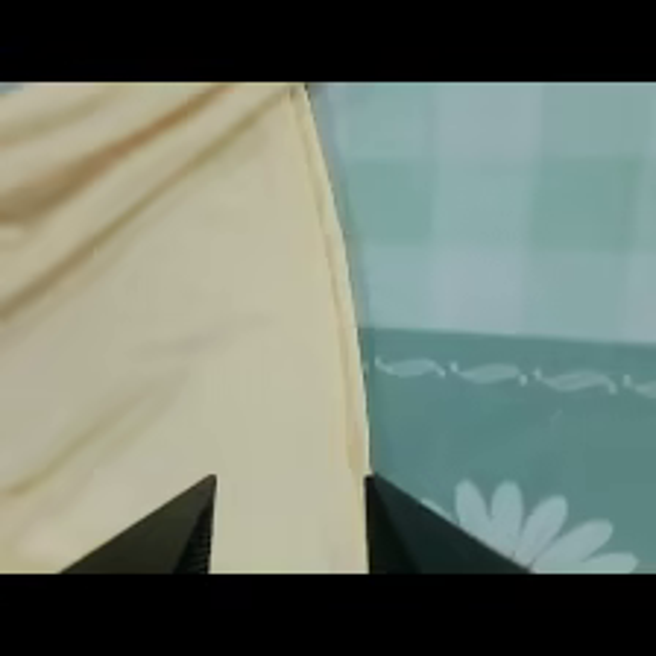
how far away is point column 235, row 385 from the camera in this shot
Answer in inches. 13.6
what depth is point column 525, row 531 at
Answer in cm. 32.1
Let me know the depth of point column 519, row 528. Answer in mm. 322
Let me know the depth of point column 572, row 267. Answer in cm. 28.3
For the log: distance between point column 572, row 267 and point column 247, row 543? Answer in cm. 21.2
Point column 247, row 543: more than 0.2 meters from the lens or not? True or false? true
